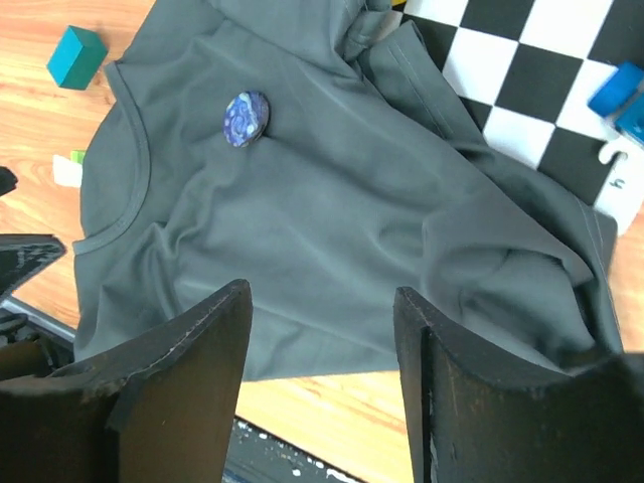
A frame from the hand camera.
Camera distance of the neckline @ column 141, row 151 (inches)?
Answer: about 14.2 in
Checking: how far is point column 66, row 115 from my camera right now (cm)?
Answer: about 43.6 cm
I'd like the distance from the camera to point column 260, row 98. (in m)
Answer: about 0.318 m
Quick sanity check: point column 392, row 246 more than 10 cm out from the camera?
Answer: yes
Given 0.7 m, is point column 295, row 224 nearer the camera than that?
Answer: yes
